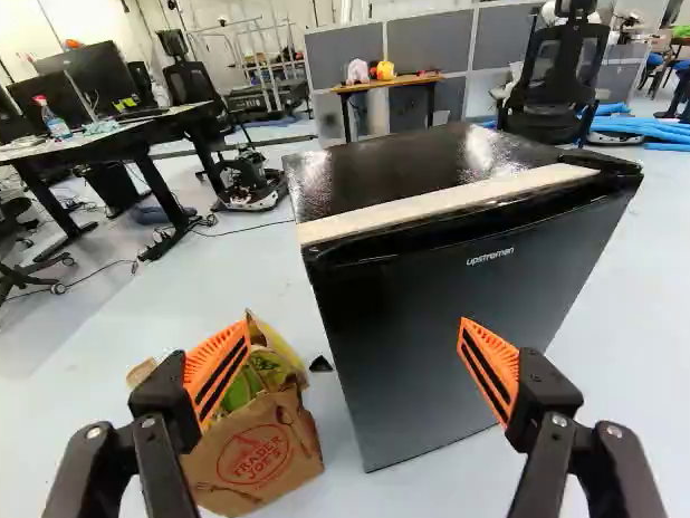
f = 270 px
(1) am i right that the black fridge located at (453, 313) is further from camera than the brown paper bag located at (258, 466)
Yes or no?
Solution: no
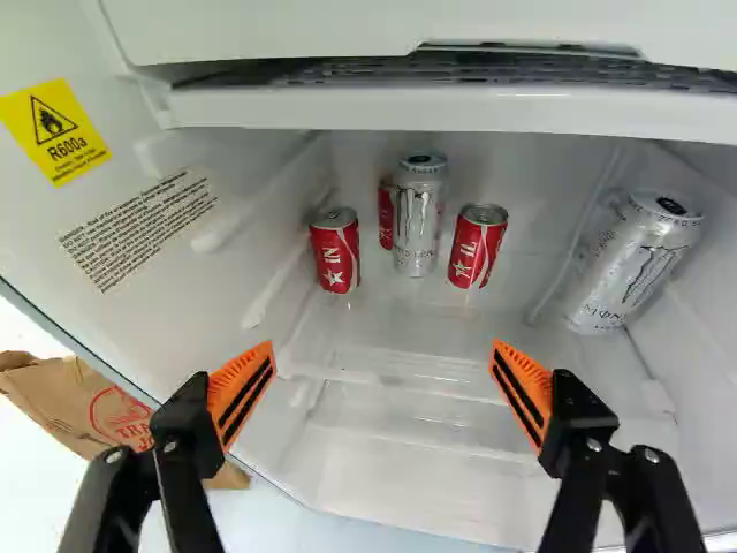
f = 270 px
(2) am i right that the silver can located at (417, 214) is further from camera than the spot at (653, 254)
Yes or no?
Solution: yes
